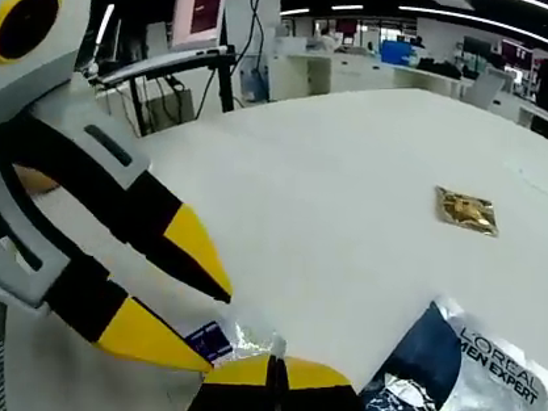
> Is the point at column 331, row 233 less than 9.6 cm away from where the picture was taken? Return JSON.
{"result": false}
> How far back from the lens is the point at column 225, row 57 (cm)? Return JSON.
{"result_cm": 57.4}
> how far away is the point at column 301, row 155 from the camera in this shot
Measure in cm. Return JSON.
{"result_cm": 32.0}
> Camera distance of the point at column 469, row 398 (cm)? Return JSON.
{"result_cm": 8.1}
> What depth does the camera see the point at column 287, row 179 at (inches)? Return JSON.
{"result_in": 10.7}
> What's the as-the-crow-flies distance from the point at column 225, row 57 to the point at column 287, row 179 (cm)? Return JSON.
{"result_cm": 45.7}
